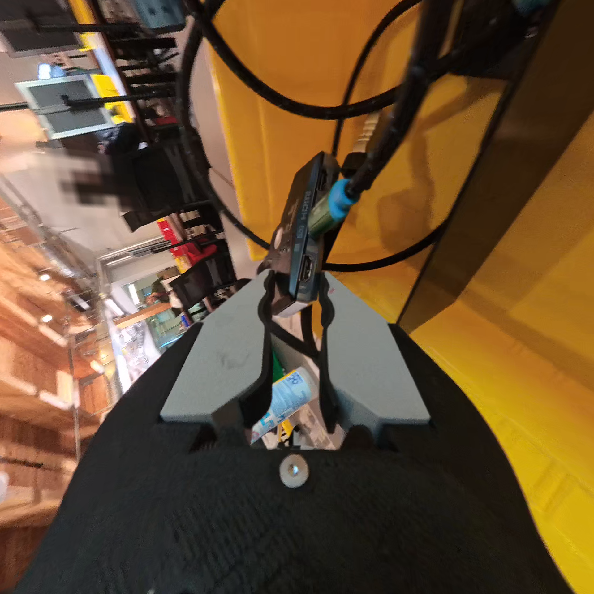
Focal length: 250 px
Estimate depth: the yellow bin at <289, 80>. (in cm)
15.5
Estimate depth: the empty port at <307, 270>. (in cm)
12.9
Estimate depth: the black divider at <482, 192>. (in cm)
9.0
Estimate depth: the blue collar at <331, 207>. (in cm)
10.9
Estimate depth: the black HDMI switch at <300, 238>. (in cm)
12.9
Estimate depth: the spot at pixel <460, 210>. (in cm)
9.0
